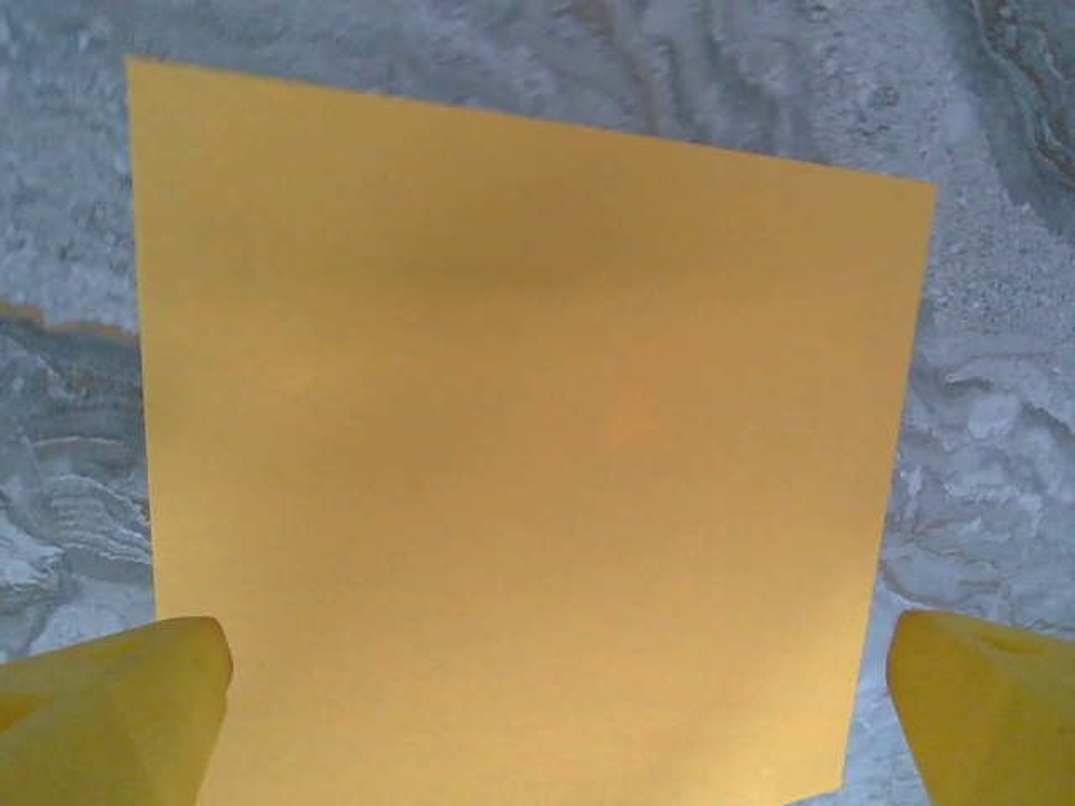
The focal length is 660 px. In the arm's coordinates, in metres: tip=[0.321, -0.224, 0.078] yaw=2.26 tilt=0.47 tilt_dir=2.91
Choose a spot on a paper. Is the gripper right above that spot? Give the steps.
Paper: pixel (521, 454)
Where the gripper would land: (451, 516)
Error right in the image: about 0.017 m
Error up in the image: about 0.013 m
Image right, in the arm's axes = (cos(yaw), sin(yaw)) = (cos(2.26), sin(2.26)) = (-0.636, 0.772)
Image up, in the arm's axes = (-sin(yaw), cos(yaw)) = (-0.772, -0.636)
Move = error right * image right + error up * image up = 0.017 * (-0.636, 0.772) + 0.013 * (-0.772, -0.636) = (-0.021, 0.005) m
New position = tip + move = (0.321, -0.224) + (-0.021, 0.005) = (0.300, -0.219) m
Distance to move = sqrt((-0.021)^2 + 0.005^2) = 0.022 m
Lined up (within 0.02 m)? 0.022 >= 0.02, so no
